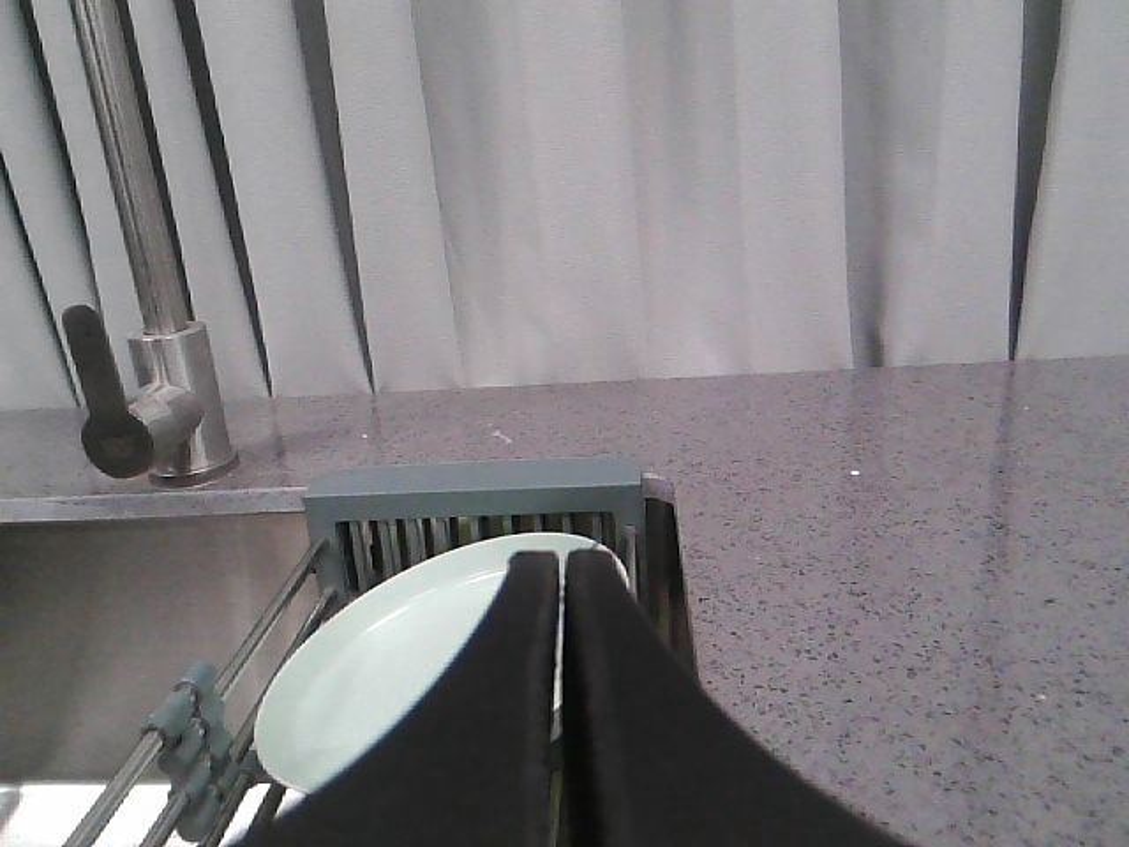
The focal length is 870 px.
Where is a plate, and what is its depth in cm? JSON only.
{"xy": [346, 687], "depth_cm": 41.7}
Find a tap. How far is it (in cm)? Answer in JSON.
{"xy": [166, 433], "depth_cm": 49.9}
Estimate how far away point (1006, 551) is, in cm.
40.8
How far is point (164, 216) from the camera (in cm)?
55.9
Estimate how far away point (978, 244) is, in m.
0.60
